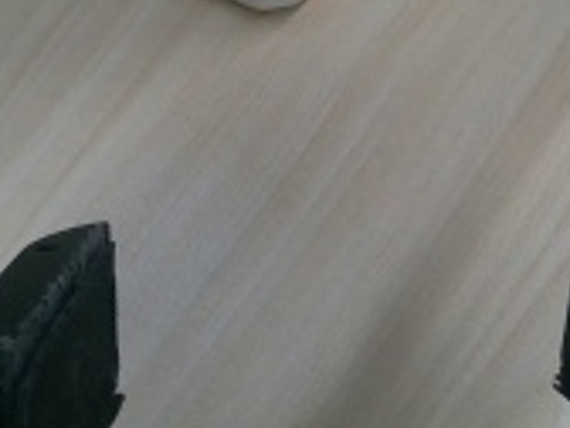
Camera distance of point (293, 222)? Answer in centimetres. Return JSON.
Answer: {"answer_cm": 17.5}
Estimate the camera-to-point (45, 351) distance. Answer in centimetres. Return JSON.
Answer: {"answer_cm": 7.4}
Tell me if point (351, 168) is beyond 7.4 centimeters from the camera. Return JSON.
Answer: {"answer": true}
